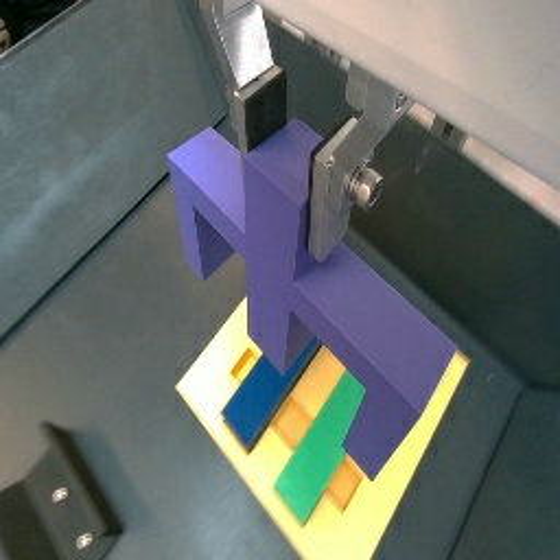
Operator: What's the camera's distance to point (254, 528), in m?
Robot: 0.370 m
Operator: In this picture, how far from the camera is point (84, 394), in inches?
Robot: 16.8 in
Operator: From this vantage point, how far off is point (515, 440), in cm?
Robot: 37.6 cm
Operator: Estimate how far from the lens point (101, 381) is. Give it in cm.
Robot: 43.2 cm
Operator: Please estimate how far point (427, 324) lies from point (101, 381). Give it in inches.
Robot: 16.3 in
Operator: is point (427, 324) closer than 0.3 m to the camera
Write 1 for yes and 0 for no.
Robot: 1
